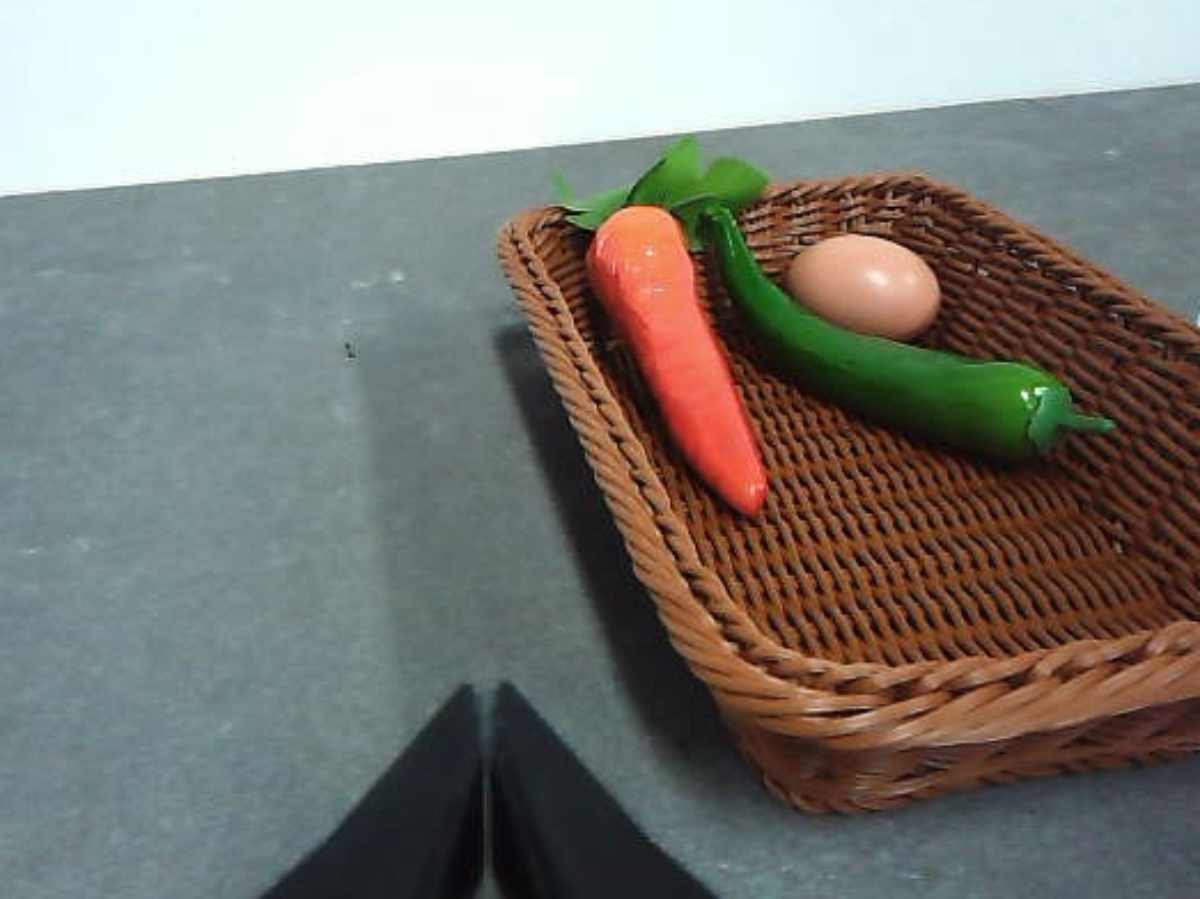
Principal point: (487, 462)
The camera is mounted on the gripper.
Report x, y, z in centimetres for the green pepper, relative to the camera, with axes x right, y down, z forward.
(16.1, -1.7, 33.5)
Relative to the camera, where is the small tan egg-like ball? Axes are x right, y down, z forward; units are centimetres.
(14.8, -7.0, 40.9)
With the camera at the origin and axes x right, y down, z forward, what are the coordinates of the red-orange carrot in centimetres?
(5.7, -7.4, 38.8)
